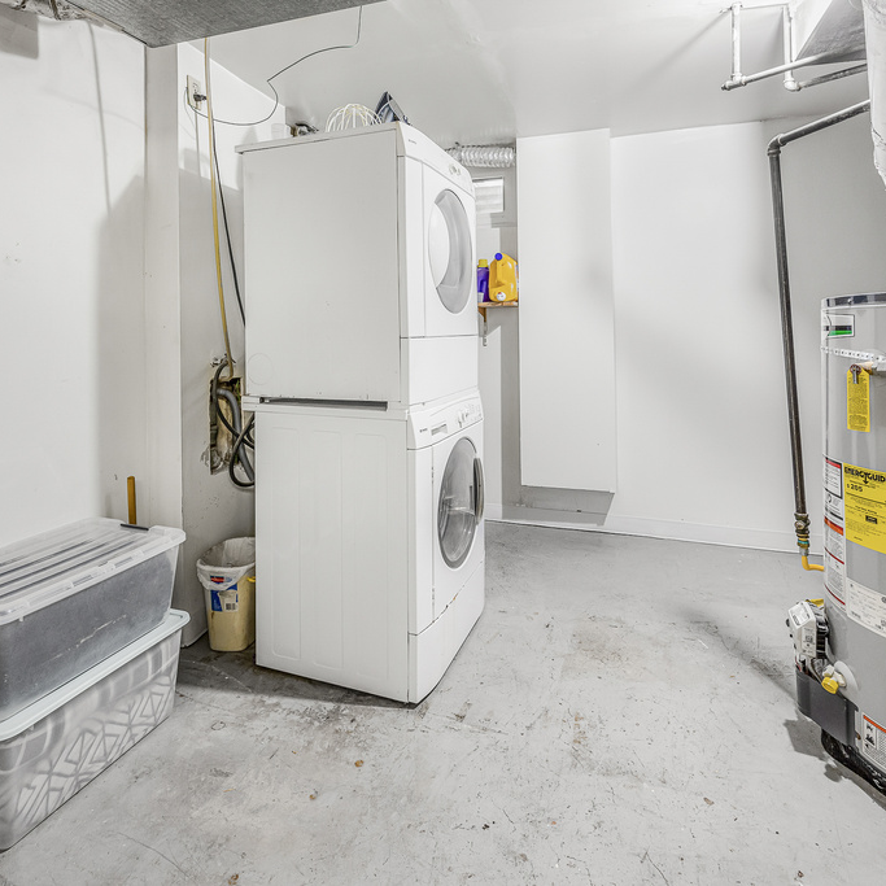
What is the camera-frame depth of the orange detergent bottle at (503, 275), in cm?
390.8
